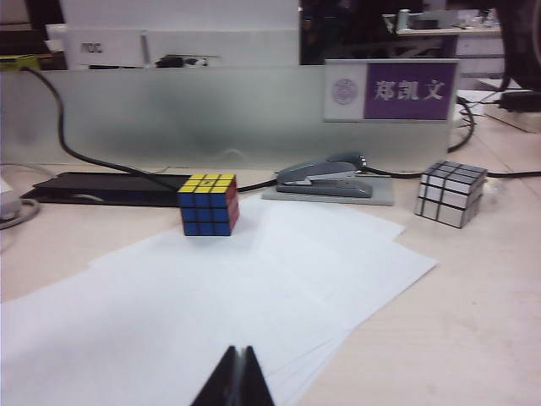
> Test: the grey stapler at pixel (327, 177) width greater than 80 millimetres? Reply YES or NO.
NO
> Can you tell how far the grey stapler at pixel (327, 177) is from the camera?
approx. 53.5 centimetres
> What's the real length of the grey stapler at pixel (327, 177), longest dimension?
approx. 10.9 centimetres
